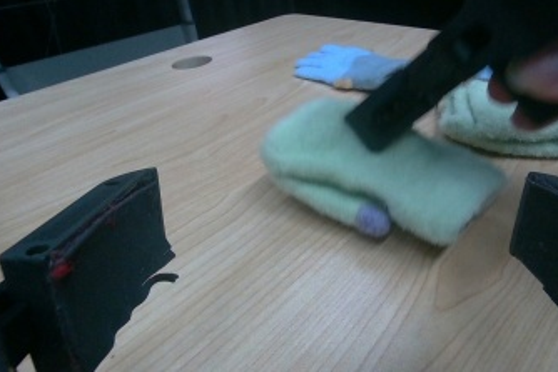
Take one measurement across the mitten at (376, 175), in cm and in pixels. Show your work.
True size ≈ 10.6 cm
Opposite edges: (269, 131), (473, 215)
Size in the image = sqrt((473 - 269)^2 + (215 - 131)^2) = 221 px
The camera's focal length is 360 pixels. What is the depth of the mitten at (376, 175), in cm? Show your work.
Depth = focal length * true size / size in the image = 360 * 10.6 / 221 = 17.3 cm
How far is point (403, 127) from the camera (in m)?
0.159
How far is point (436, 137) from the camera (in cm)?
25.0
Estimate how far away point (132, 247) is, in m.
0.077
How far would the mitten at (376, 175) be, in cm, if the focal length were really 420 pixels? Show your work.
Depth = focal length * true size / size in the image = 420 * 10.6 / 221 = 20.1 cm
